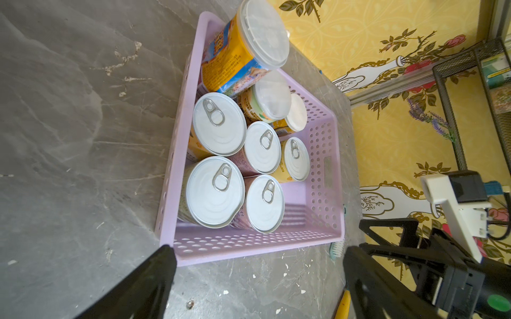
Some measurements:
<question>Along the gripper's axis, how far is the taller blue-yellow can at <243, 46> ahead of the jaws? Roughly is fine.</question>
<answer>13 centimeters.</answer>
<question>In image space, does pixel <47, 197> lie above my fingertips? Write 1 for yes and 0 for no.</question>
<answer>1.</answer>
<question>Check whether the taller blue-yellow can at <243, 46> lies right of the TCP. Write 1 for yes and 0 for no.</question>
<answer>0</answer>
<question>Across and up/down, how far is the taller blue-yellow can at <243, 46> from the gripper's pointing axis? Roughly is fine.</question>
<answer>Left: 1 centimeter, up: 10 centimeters.</answer>
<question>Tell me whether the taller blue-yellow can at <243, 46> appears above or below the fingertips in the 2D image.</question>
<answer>The taller blue-yellow can at <243, 46> appears above the fingertips in the 2D image.</answer>
